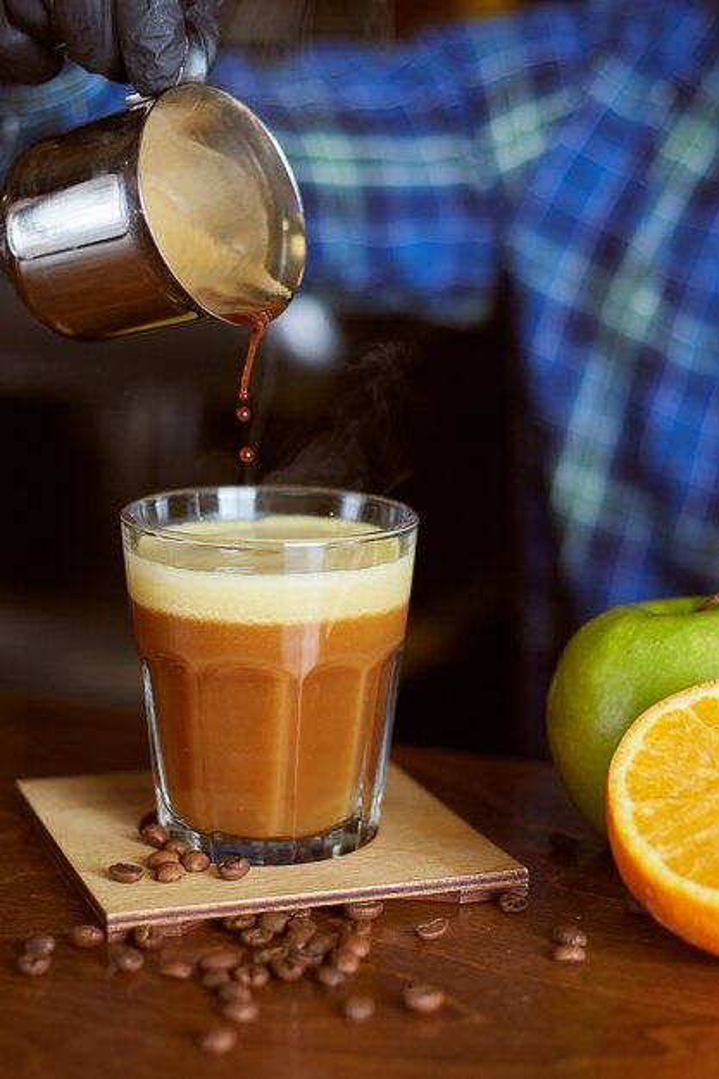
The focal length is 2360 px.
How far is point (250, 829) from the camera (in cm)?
65.0
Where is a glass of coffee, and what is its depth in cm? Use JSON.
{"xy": [269, 662], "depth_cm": 64.1}
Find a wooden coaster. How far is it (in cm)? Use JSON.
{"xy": [197, 898], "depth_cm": 60.7}
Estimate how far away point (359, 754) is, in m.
0.666
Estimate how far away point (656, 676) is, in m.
0.639
